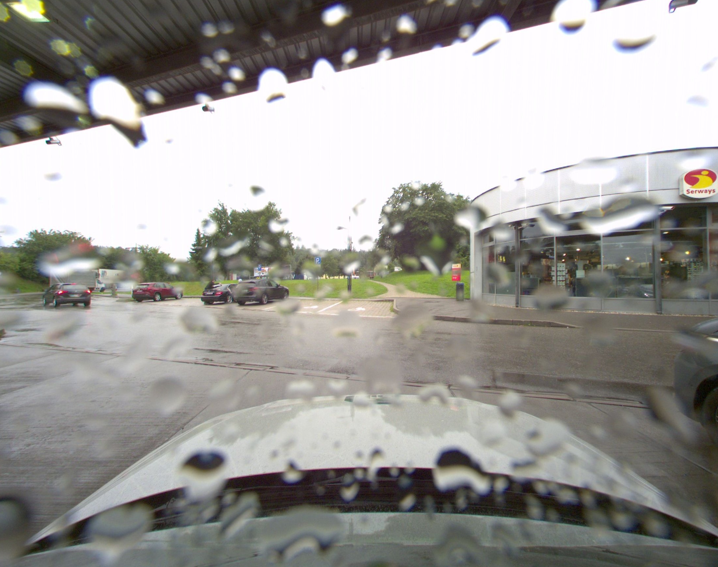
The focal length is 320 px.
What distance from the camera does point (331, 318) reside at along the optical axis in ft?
40.7

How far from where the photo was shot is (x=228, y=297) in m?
22.3

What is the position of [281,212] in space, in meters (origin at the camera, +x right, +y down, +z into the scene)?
(-13.53, -12.28, 55.86)

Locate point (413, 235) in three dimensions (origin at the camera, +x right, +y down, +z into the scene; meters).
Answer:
(7.62, -6.72, 44.28)

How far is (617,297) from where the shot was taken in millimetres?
11207

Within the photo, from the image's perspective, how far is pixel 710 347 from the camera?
2.61 metres

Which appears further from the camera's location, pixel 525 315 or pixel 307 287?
pixel 307 287

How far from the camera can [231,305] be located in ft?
67.9

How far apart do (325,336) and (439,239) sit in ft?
124

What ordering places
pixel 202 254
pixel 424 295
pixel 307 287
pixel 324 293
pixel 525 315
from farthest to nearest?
pixel 202 254 > pixel 307 287 > pixel 324 293 > pixel 424 295 > pixel 525 315

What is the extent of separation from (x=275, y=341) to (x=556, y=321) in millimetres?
8098

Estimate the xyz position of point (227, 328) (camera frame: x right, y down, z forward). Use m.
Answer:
(-4.16, 1.40, 10.20)

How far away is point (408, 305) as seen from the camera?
14.9m

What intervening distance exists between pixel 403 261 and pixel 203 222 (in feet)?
115

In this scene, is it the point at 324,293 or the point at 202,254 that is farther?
the point at 202,254

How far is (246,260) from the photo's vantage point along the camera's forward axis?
60972 millimetres

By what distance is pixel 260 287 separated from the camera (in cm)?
2033

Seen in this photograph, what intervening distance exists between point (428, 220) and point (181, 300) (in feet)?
94.6

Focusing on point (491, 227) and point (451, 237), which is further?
point (451, 237)

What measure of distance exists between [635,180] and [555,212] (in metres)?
2.49

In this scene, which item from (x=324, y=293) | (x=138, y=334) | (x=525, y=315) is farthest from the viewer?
(x=324, y=293)

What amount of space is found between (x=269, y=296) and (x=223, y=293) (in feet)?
11.0

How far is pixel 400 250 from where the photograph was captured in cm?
4899
